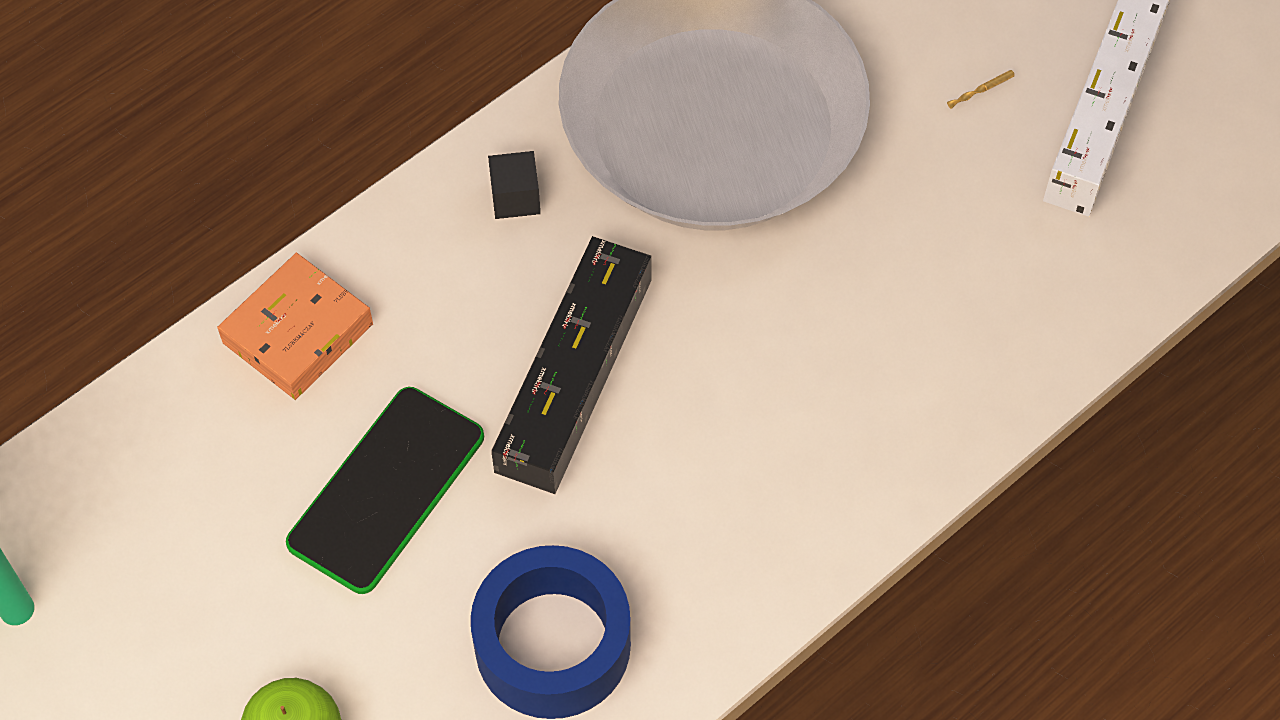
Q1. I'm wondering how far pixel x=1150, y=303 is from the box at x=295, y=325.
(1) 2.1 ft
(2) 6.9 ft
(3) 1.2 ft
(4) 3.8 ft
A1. 1

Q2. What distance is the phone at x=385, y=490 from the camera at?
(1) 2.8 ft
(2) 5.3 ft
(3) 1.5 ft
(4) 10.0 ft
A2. 2

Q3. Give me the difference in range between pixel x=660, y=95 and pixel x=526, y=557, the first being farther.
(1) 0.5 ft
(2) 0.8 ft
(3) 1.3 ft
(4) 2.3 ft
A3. 2

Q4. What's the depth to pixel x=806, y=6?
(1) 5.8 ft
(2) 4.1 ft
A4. 1

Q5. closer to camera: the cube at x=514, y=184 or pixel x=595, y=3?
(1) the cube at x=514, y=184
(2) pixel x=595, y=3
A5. 1

